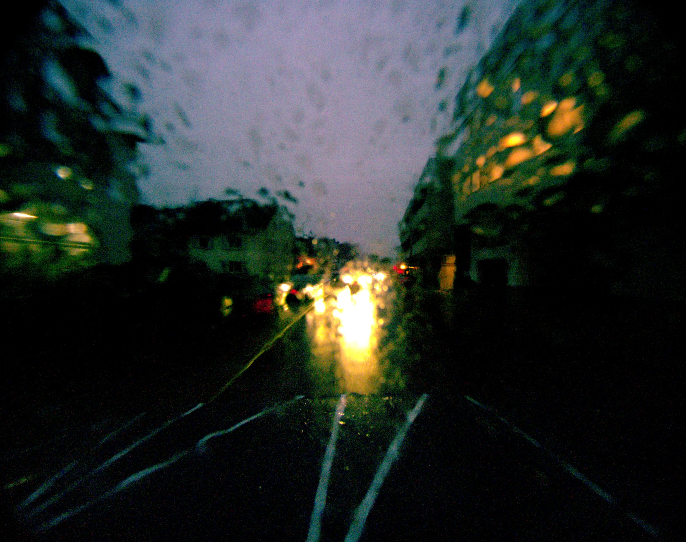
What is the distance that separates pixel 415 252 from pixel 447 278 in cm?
566

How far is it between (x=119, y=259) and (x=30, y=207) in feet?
10.0

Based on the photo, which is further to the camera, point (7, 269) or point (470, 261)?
point (470, 261)

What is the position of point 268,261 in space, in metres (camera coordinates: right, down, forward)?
(-8.04, -1.29, 25.47)

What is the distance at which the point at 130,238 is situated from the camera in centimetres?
988

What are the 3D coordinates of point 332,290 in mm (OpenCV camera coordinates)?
(-1126, 1576, 22055)

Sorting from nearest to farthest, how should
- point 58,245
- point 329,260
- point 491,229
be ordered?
1. point 58,245
2. point 491,229
3. point 329,260

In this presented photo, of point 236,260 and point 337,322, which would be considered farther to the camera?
point 236,260

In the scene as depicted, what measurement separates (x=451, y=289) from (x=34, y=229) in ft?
80.3

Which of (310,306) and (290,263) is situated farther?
(290,263)

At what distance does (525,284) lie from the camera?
9.97 metres

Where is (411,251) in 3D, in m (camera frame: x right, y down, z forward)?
(8.82, -2.88, 31.41)

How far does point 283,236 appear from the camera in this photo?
29512 mm

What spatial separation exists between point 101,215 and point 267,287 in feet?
24.1

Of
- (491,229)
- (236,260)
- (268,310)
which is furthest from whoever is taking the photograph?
(236,260)

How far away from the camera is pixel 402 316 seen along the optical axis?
939 cm

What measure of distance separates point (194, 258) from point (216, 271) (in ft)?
9.56

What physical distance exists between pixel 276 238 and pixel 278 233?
0.82 meters

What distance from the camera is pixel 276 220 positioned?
27214 mm

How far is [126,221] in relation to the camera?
32.0ft

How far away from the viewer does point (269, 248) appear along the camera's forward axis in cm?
2686

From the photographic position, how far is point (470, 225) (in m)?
13.3

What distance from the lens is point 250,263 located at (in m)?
24.1
